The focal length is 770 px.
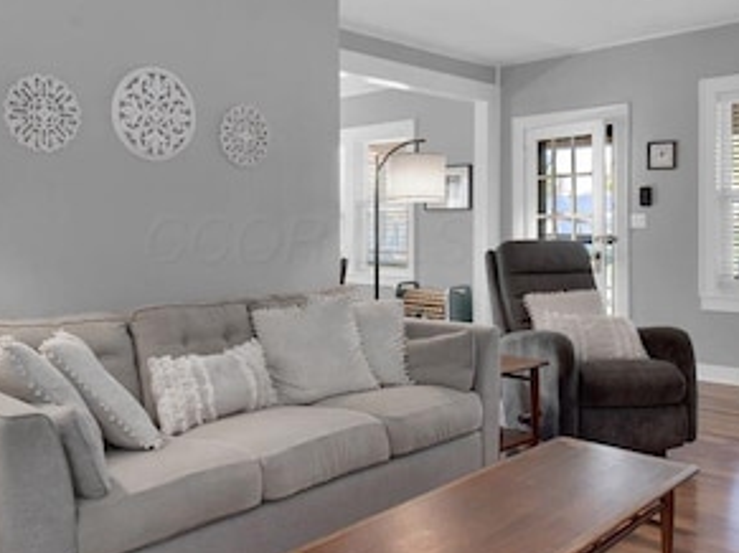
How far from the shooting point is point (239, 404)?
9.07 feet

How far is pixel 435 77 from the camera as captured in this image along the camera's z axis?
6.14 m

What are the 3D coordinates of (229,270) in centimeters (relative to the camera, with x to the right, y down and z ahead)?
(-67, -3, 365)

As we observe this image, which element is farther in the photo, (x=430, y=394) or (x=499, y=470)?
(x=430, y=394)

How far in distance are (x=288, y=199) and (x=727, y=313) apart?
3572 mm

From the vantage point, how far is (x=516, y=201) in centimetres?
681

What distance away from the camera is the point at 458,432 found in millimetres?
3187

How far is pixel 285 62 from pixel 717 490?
280cm

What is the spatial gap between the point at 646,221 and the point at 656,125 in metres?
0.74

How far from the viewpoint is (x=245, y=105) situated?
144 inches

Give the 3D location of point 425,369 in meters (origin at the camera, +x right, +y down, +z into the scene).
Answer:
(0.23, 0.40, 3.41)

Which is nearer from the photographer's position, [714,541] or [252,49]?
[714,541]

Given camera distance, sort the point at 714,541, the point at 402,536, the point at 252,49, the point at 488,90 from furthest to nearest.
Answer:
the point at 488,90, the point at 252,49, the point at 714,541, the point at 402,536

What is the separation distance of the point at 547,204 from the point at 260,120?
3643mm

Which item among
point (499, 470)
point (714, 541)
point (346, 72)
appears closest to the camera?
point (499, 470)

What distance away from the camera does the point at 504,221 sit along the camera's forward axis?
271 inches

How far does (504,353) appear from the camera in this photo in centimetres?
397

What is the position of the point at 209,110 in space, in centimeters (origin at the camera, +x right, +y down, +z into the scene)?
(-75, -78, 351)

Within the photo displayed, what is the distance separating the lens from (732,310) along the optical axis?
5769 millimetres

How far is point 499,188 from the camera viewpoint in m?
6.84

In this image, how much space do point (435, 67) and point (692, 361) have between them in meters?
3.19

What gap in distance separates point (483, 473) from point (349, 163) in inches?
232

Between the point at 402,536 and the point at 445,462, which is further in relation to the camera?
the point at 445,462
